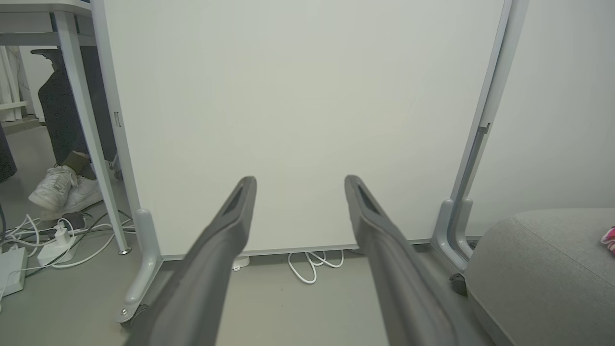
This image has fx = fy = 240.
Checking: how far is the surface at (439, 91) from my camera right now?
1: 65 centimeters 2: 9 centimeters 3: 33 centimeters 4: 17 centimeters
1
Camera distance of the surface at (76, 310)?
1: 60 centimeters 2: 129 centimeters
1
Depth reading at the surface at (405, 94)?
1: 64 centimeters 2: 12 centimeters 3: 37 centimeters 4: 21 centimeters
1
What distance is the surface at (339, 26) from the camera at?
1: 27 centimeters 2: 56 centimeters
2
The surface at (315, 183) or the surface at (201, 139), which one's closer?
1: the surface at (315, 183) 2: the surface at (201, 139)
2
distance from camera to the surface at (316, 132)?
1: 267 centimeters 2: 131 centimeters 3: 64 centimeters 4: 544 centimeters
3
